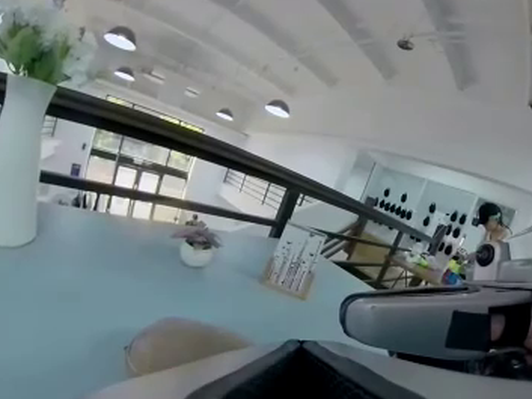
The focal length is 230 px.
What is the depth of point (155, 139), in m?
0.557
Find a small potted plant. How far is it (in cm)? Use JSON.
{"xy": [199, 244], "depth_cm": 38.9}
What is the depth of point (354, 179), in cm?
517.7
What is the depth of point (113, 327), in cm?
19.7
